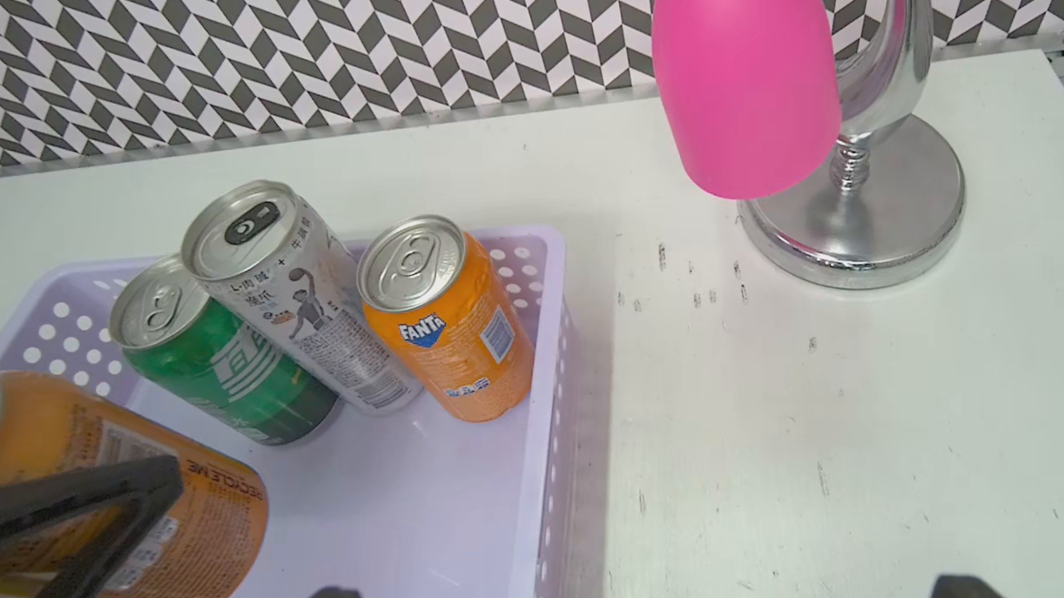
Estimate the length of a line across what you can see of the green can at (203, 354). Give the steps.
True size ≈ 12.3 cm
Opposite edges: (125, 287), (300, 437)
Size in the image = √((300 − 125)² + (437 − 287)²) = 230 px
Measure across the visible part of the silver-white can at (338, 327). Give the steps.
True size ≈ 15.3 cm
Opposite edges: (212, 201), (410, 400)
Size in the image = √((410 − 212)² + (400 − 201)²) = 281 px
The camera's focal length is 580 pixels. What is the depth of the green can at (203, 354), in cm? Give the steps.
Depth = focal length × true size ÷ size in the image = 580 × 12.3 ÷ 230 = 31.0 cm
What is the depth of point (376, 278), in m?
0.276
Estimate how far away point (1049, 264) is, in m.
0.366
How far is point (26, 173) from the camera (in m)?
0.586
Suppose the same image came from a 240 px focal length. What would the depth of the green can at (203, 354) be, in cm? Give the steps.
Depth = focal length × true size ÷ size in the image = 240 × 12.3 ÷ 230 = 12.8 cm
